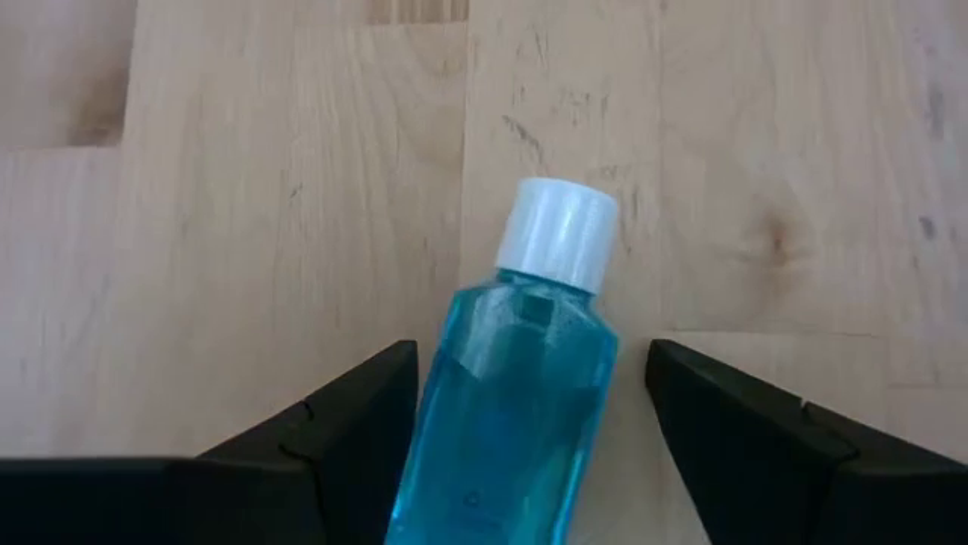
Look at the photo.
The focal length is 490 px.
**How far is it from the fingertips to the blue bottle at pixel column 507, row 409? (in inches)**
0.8in.

